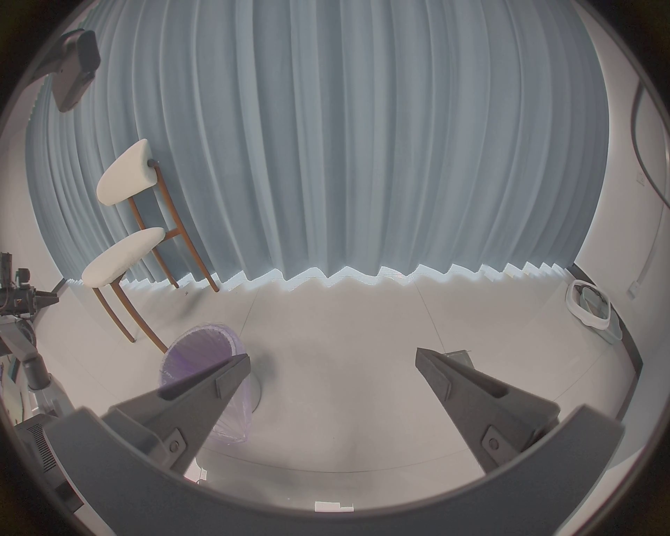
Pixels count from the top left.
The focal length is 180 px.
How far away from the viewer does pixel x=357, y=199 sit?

Somewhere near 27.4 in.

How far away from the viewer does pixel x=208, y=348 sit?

Somewhere near 17.3 in.

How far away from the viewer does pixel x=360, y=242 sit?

Somewhere near 32.6 in.

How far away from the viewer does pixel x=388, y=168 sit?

Somewhere near 23.5 in.

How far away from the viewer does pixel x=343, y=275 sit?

Somewhere near 38.2 in.

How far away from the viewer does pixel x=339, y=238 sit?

Somewhere near 32.5 in.

